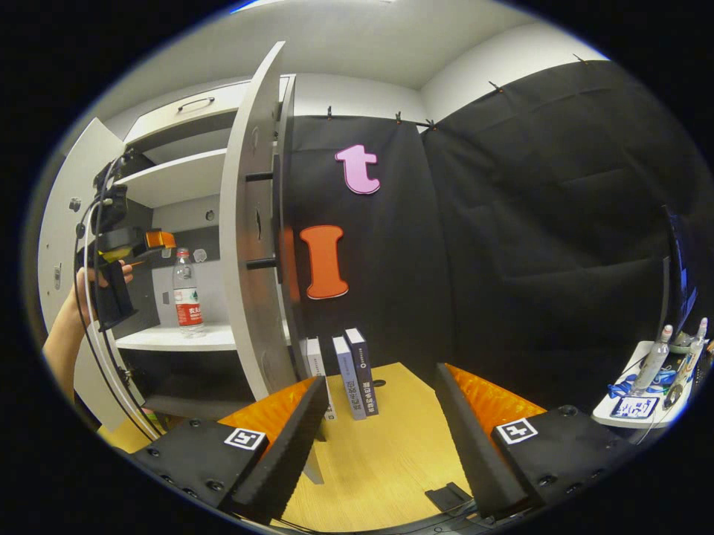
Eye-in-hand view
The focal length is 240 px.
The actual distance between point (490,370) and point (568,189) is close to 94 cm.
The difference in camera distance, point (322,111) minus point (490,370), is 16 cm.
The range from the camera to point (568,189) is 53 cm.
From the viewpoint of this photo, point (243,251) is 22 cm away.
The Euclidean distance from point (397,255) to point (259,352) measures 85 cm.
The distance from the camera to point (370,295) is 97 cm.
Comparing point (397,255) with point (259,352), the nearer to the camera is point (259,352).
